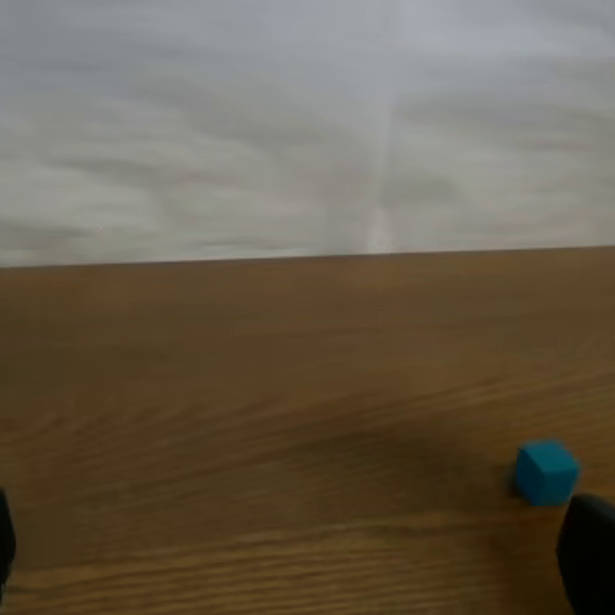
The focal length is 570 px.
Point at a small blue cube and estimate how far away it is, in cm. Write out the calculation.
Pixel: (547, 468)
Edges: (547, 440), (547, 505)
Span in the image = 505 - 440 = 65 px
Physical span ~ 3.9 cm
Depth = focal length * physical span / span in the image = 570 * 3.9 / 65 = 34.2 cm
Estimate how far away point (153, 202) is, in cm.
60.9
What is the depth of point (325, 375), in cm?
45.9
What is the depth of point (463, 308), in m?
0.576
